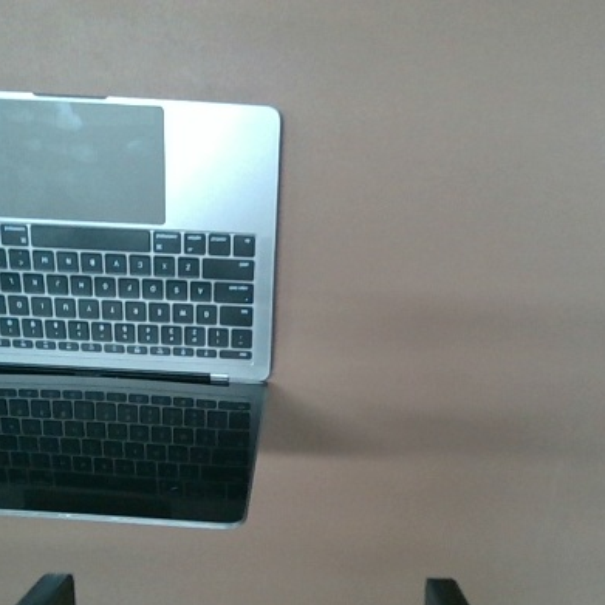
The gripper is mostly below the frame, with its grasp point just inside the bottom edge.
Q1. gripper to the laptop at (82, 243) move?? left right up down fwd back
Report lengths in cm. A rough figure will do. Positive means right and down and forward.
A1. (-15, -13, 32)

